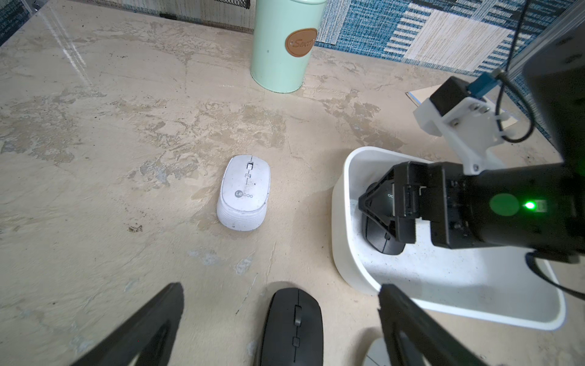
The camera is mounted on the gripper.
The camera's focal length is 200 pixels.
**Question:** Work out how far left or right the white storage box located at (482, 284) is from the claw.
**Answer:** right: 26.0 cm

**Question:** Can you see if the white mouse located at (242, 201) is left of the fingertips? Answer yes or no.
**Answer:** yes

**Question:** Please report the distance between the fingertips and the black mouse located at (291, 345).
**Answer:** roughly 11.4 cm

**Question:** Measured only along the gripper's pointing direction, how far away from the fingertips is the white storage box located at (482, 284)?
**Answer:** roughly 11.7 cm

**Question:** Forward distance along the gripper's pointing direction, fingertips to the white mouse located at (242, 201)?
**Answer:** roughly 12.7 cm

